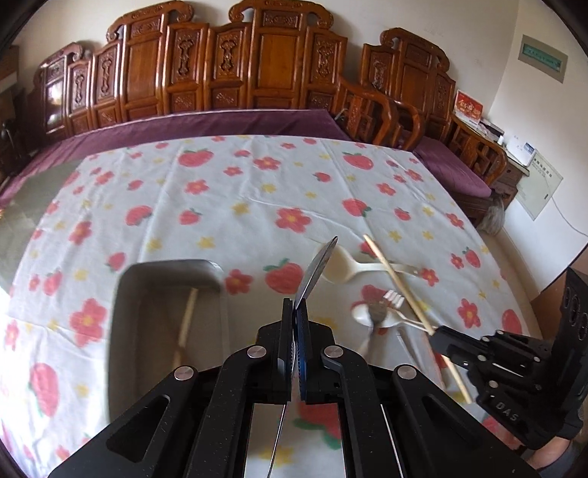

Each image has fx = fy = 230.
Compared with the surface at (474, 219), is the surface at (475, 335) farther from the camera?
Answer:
No
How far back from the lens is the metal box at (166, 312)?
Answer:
About 233 mm
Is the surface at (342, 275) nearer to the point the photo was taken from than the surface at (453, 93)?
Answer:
Yes
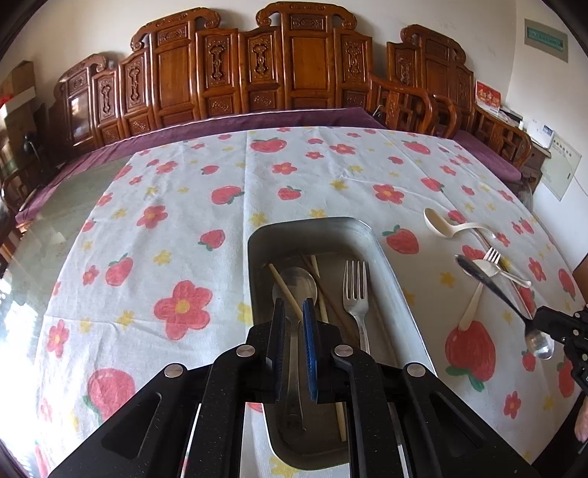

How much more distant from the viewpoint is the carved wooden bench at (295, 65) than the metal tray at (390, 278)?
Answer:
About 755 mm
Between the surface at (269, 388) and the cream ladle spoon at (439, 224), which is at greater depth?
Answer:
The cream ladle spoon at (439, 224)
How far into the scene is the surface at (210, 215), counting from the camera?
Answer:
About 318 mm
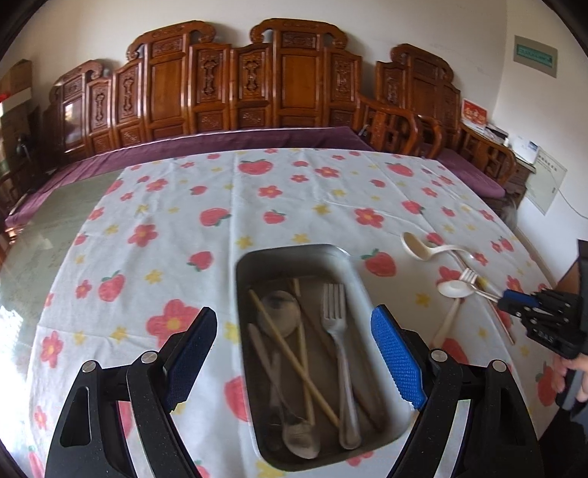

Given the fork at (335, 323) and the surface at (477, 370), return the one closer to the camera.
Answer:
The surface at (477, 370)
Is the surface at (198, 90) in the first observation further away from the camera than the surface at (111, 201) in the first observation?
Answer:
Yes
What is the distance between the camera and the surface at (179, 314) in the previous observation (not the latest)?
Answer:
About 213 mm
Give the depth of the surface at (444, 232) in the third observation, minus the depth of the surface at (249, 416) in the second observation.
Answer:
233 mm
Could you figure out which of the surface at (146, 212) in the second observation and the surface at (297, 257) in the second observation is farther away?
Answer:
The surface at (146, 212) in the second observation
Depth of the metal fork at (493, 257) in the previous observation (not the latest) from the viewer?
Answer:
About 243 mm
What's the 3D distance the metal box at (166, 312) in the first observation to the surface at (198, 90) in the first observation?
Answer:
About 1120 mm
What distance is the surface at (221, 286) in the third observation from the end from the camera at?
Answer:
About 252 mm
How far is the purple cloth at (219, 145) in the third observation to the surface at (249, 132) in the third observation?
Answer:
About 200 mm
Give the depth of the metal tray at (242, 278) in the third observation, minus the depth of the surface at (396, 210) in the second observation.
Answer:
-94 mm
